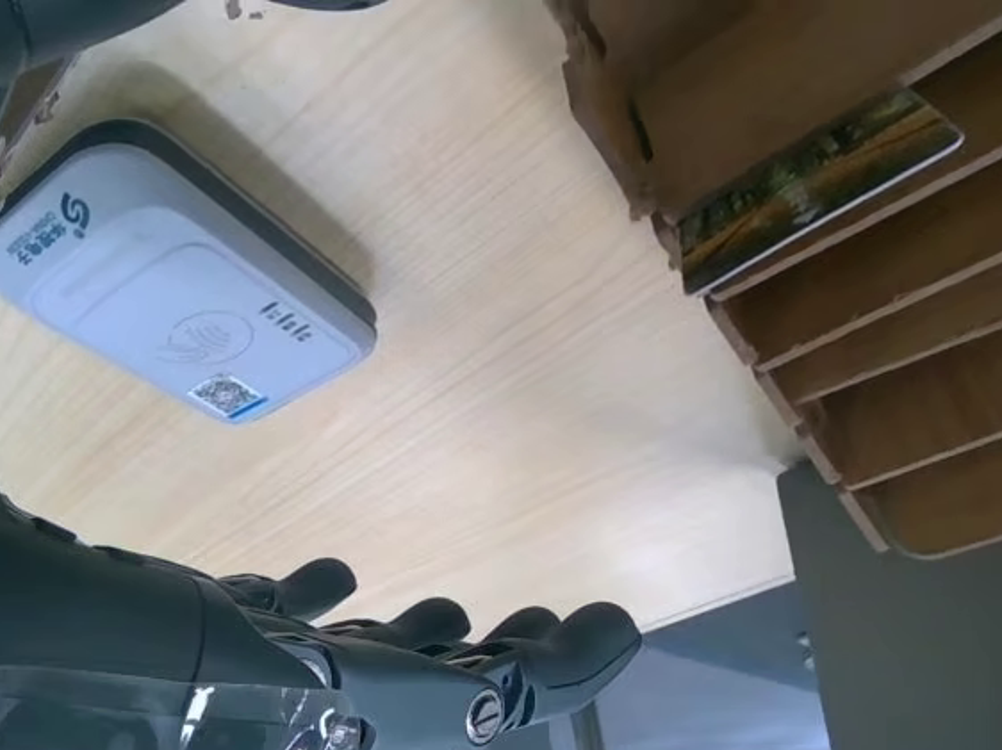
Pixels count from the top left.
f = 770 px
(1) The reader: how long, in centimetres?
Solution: 12.2 cm.
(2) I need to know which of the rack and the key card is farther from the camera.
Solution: The rack.
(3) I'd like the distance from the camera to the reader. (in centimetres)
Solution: 26.3 cm.
